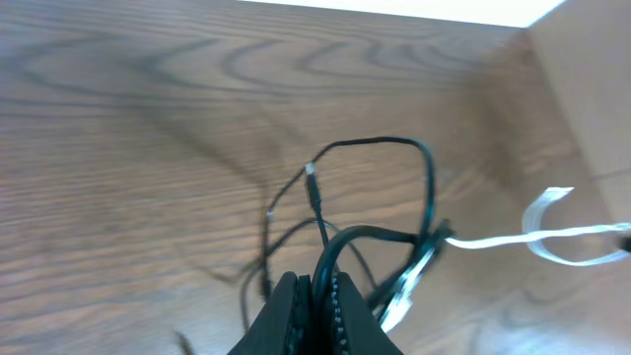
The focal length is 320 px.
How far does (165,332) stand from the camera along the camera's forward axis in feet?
0.966

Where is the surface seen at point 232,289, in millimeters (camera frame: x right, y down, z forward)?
(-89, 115, 331)

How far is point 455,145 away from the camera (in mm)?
557

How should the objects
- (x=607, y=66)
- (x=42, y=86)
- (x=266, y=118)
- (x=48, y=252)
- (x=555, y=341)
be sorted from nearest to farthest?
1. (x=48, y=252)
2. (x=42, y=86)
3. (x=266, y=118)
4. (x=555, y=341)
5. (x=607, y=66)

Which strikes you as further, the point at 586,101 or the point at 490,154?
the point at 586,101

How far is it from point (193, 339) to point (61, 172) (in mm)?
200

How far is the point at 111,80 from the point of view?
1.108ft

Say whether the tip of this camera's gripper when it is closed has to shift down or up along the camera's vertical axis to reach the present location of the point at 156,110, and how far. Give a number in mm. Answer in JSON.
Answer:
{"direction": "up", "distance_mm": 107}

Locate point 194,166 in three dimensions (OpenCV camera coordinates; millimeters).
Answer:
(-135, -13, 350)

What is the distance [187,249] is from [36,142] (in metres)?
0.169

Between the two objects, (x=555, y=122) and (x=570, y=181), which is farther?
(x=555, y=122)

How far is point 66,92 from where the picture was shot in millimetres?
315

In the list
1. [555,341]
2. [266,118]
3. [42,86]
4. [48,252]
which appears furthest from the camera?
[555,341]

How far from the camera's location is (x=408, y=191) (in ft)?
1.567

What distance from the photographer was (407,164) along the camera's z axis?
494 millimetres

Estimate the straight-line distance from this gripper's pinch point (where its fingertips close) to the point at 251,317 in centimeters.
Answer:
27.0

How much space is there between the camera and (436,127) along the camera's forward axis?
54.9 cm

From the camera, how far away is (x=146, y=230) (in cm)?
31.2

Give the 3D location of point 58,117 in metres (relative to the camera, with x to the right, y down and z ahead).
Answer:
(-0.250, -0.058, 0.306)

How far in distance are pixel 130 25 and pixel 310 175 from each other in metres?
0.271

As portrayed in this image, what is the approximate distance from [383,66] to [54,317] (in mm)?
521

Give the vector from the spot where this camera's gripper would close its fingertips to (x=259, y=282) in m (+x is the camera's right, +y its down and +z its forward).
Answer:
(-0.062, 0.079, 0.250)

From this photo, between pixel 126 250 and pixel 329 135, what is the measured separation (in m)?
0.274

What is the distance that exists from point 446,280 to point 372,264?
0.423 feet

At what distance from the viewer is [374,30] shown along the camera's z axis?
0.551 metres

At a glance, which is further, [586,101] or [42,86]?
[586,101]

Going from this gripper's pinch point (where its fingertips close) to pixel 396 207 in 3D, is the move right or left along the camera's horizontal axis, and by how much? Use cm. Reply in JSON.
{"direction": "right", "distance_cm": 11.4}
